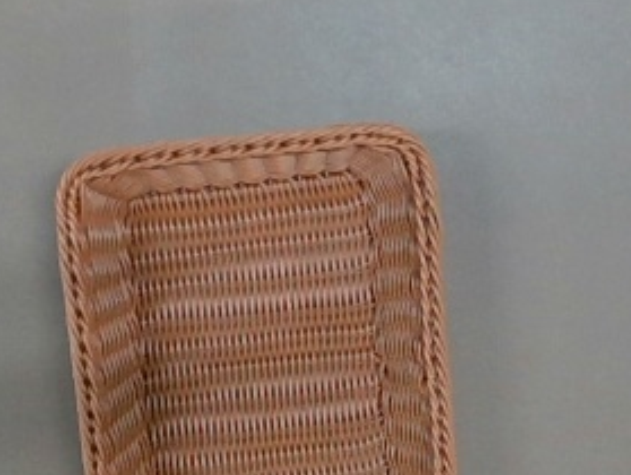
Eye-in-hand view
[INFO] the basket at pixel (x=258, y=385) camera depth: 635 mm
[INFO] straight-line distance the basket at pixel (x=258, y=385) to the point at (x=292, y=311): 60 mm
[INFO] direct distance the point at (x=105, y=163)–the point at (x=602, y=277): 361 mm
[INFO] the point at (x=482, y=71) camera range: 620 mm
[INFO] measured depth of the point at (x=335, y=234): 622 mm
[INFO] depth to the point at (x=457, y=292): 637 mm
